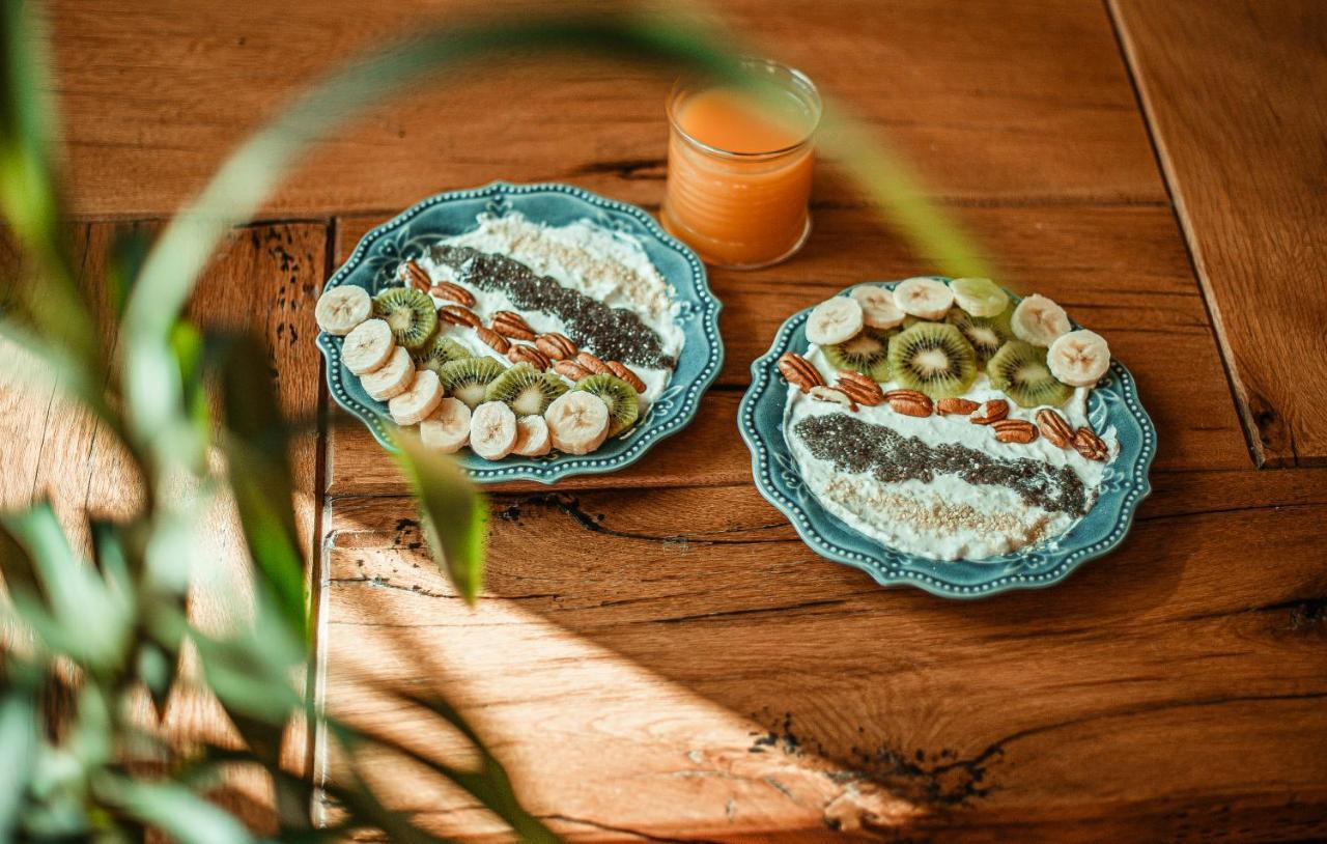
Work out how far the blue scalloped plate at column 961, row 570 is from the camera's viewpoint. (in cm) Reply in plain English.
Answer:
80.5 cm, roughly.
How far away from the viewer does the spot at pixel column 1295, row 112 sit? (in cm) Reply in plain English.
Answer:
It's about 101.7 cm away.
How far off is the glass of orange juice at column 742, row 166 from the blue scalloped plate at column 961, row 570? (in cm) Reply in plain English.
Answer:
Approximately 23.7 cm.
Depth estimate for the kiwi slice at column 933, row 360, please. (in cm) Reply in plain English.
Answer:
Roughly 87.2 cm.
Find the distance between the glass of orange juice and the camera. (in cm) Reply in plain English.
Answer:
Close to 88.5 cm.
